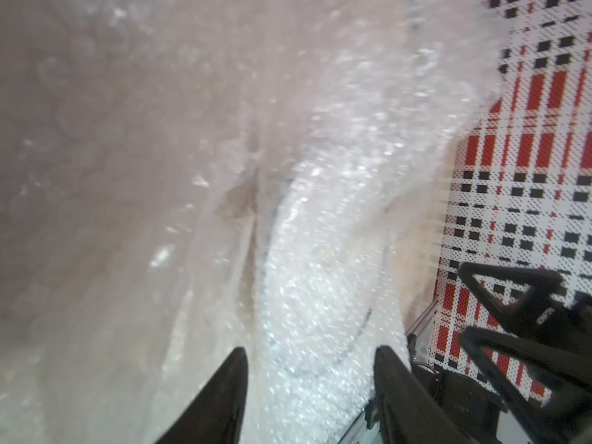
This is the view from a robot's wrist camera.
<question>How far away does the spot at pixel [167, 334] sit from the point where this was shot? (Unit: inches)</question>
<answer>approximately 5.3 inches</answer>
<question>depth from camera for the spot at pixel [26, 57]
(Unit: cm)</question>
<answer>approximately 8.6 centimetres</answer>
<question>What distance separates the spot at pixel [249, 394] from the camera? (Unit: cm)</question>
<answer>approximately 18.0 centimetres</answer>
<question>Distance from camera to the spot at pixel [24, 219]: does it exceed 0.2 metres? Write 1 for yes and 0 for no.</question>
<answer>0</answer>
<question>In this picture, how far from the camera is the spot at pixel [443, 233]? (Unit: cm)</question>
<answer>approximately 61.2 centimetres</answer>
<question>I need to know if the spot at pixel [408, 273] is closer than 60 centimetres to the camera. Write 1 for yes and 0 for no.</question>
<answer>1</answer>
